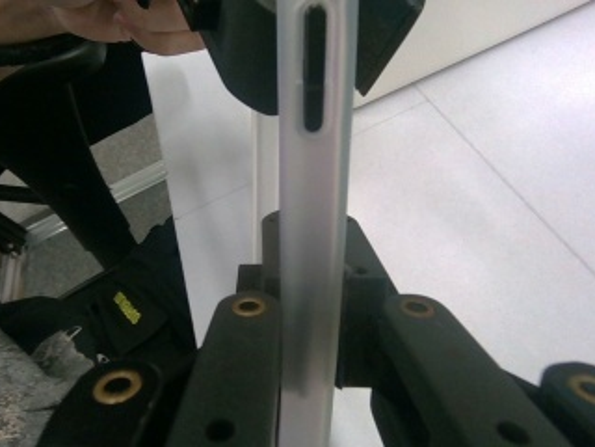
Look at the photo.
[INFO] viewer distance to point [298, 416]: 0.08 m
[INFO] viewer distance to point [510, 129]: 0.26 m
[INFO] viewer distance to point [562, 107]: 0.26 m
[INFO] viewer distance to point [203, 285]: 0.26 m
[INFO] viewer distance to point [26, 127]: 0.35 m
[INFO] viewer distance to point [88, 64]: 0.32 m
